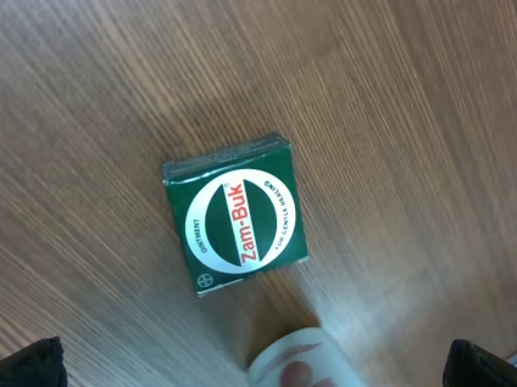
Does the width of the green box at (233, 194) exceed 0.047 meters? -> yes
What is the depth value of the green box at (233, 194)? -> About 0.188 meters.
